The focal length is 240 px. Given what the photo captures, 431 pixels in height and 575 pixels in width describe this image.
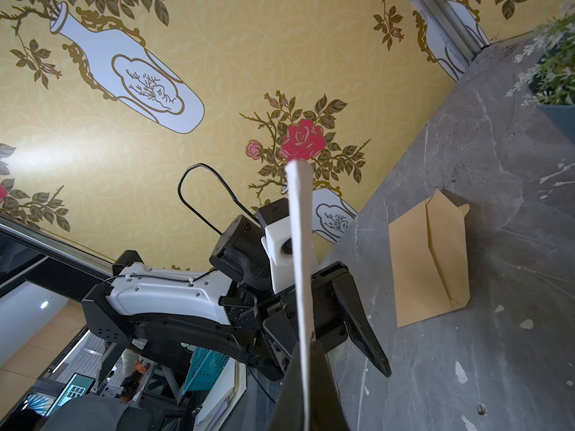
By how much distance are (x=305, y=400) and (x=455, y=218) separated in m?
0.404

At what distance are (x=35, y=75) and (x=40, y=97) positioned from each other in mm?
39

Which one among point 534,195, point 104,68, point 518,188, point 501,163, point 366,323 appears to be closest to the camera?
point 366,323

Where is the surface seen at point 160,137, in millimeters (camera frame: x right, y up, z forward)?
(-305, 176, 611)

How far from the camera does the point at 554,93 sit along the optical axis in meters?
0.212

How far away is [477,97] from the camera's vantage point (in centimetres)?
48.7

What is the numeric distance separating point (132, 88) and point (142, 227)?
12.51 inches

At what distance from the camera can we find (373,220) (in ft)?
1.896

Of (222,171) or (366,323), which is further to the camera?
(222,171)

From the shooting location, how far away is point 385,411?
32.5 centimetres

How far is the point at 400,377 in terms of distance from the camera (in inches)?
13.00

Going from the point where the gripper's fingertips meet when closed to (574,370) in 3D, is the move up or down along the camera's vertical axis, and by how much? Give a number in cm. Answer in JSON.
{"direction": "down", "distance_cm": 7.9}

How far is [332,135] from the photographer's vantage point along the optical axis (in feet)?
2.117

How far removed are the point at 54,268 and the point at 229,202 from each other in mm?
499

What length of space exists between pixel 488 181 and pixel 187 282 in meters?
0.487

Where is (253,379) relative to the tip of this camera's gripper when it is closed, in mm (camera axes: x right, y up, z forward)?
(-98, -371, 581)

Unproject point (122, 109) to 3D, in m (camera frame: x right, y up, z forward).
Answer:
(-0.376, 0.226, 0.581)

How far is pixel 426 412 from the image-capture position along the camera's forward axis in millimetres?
281

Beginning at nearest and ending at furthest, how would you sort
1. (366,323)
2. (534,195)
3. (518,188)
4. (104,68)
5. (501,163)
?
(366,323), (534,195), (518,188), (501,163), (104,68)

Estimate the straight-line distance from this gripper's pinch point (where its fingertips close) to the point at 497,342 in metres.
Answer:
0.293

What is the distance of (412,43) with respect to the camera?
1.958 feet

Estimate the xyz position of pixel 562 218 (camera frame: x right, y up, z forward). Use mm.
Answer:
(321, -3, 260)

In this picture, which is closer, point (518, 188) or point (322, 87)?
point (518, 188)

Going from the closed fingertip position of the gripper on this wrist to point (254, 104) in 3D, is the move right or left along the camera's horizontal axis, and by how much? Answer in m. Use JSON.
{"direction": "left", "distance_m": 0.085}

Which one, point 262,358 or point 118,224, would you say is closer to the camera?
point 262,358

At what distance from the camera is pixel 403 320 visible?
0.372 metres

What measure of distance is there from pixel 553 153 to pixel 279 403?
0.454 m
